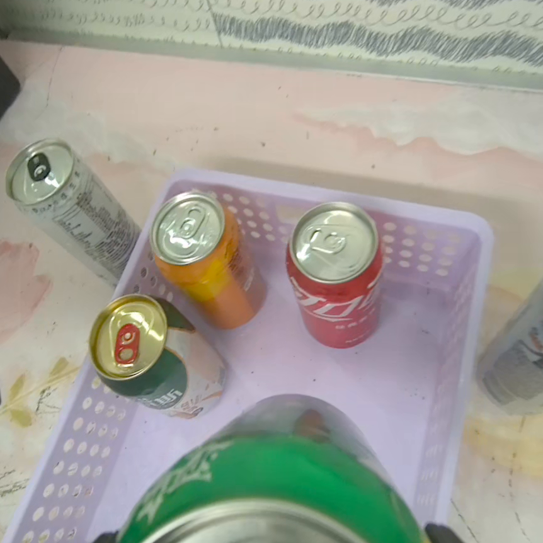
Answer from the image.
Can you estimate how wide the orange can located at (202, 257) actually is? Tell me briefly. -> Around 5.6 cm, I'd say.
Roughly how long would you say the orange can located at (202, 257) is? Tell me briefly. -> Best guess, 11.2 cm.
Of the bright green can located at (269, 503) and the orange can located at (202, 257), which is a longer way from the camera? Tell me briefly. -> The orange can, it's more distant.
